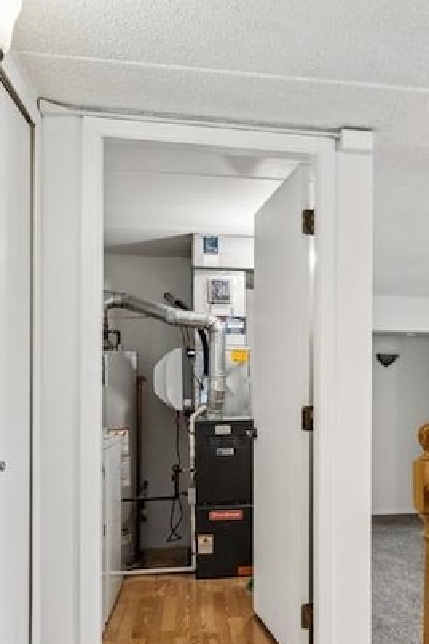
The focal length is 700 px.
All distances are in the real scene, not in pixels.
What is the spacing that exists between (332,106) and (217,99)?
402 millimetres

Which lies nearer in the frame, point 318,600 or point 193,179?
point 318,600

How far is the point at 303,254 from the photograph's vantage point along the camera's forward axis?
2766 millimetres

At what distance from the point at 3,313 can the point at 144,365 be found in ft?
11.4

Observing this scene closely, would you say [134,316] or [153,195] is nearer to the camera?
[153,195]

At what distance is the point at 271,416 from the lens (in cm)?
313

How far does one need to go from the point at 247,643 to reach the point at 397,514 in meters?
4.46

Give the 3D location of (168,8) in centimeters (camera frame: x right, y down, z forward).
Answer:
(-11, -82, 199)

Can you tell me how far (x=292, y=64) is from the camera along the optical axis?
225cm

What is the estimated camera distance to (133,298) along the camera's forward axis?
4.89 metres

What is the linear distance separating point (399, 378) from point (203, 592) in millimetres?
4109

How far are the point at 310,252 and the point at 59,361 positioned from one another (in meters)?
1.00

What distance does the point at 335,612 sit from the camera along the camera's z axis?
2522 mm

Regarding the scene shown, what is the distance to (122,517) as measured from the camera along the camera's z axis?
4225 millimetres

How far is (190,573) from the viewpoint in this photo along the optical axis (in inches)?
177

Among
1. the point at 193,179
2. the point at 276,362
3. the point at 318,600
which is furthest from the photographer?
the point at 193,179

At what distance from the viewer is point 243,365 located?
184 inches

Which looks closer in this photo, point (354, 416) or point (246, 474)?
point (354, 416)

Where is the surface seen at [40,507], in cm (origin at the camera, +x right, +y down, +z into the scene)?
(-58, 65, 251)

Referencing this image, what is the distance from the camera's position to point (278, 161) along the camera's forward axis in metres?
3.01

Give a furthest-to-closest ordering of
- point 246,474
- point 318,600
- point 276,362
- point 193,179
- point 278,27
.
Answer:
point 246,474, point 193,179, point 276,362, point 318,600, point 278,27

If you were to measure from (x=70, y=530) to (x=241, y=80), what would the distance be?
164 cm

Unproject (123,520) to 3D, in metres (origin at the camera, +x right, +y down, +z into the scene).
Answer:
(-0.55, 1.26, 4.48)
